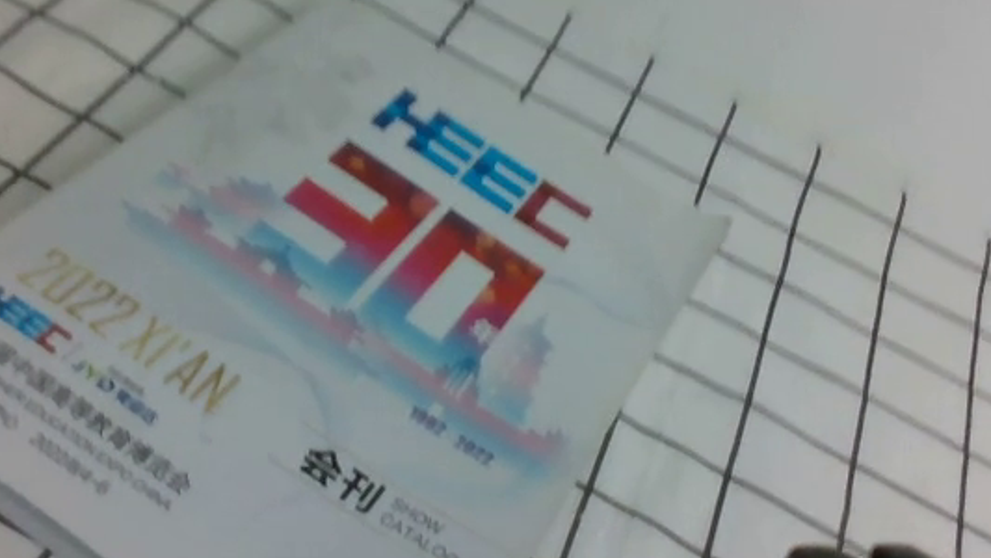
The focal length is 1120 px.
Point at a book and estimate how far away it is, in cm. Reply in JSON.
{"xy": [326, 361], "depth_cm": 39.9}
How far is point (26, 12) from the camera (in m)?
0.486
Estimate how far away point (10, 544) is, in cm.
33.9
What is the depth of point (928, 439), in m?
0.487
